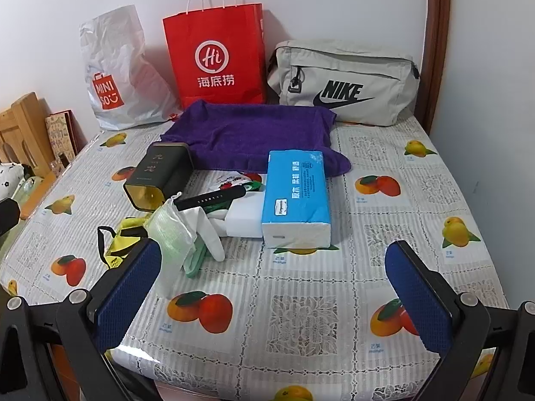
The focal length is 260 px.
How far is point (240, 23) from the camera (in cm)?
54.4
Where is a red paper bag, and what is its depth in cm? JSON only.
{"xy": [216, 51], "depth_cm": 58.4}
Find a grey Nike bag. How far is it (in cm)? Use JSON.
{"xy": [364, 83], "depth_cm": 56.4}
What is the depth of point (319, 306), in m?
0.278
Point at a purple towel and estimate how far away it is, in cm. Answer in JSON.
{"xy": [224, 135], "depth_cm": 58.3}
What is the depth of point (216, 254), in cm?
33.2
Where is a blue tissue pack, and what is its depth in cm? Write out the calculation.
Position in the image: (295, 218)
Edges: (264, 199), (327, 199)
Apparent size = 327 - 264 = 63 px
Physical size ≈ 8.4 cm
Distance = focal length × physical size / apparent size = 260 × 8.4 / 63 = 34.7 cm
